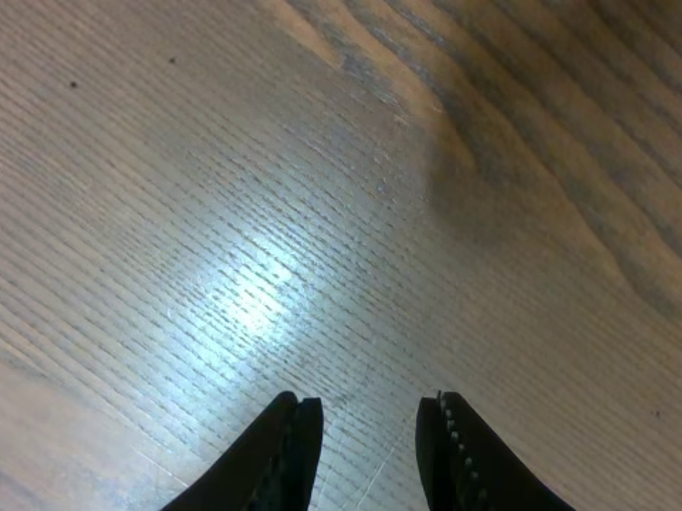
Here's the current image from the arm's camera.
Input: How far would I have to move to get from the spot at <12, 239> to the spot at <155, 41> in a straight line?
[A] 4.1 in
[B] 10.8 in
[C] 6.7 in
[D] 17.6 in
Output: A
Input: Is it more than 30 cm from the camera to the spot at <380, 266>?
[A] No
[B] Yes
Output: A
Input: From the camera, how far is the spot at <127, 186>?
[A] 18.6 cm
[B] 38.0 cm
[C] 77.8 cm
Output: A
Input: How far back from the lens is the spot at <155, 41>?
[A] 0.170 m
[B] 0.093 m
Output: A
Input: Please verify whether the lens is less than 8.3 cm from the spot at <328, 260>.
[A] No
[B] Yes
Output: A
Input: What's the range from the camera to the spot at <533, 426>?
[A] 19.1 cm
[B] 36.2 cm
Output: A
